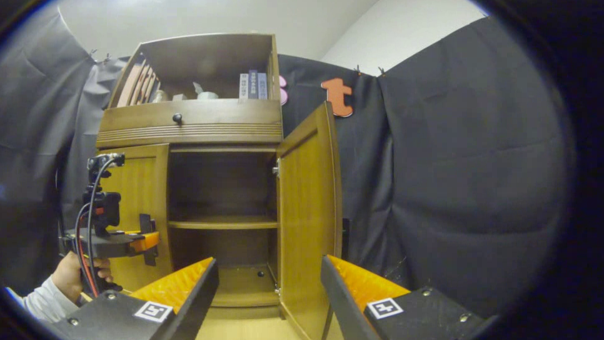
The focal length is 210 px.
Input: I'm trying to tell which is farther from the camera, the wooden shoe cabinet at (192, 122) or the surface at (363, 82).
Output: It would be the surface at (363, 82).
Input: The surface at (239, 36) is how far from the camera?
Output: 63.9 centimeters from the camera.
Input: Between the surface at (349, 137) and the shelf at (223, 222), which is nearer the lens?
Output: The shelf at (223, 222) sits closer.
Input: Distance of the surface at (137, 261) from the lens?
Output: I'd say 34.3 centimeters.
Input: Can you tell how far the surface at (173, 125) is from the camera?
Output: Roughly 43.9 centimeters.
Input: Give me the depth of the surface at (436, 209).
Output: Depth: 79.2 centimeters.
